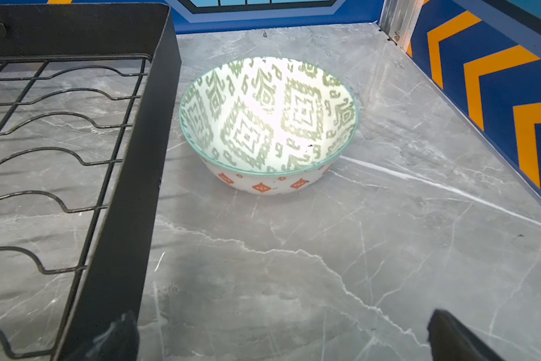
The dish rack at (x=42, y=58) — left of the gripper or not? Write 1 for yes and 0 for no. 1
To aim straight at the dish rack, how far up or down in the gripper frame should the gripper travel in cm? Approximately 4.0 centimetres up.
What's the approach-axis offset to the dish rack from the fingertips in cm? Something like 23.8 centimetres.
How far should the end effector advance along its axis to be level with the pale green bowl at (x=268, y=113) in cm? About 17.9 centimetres, forward only.
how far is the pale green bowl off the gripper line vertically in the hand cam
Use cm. Offset is 0.7 centimetres up.
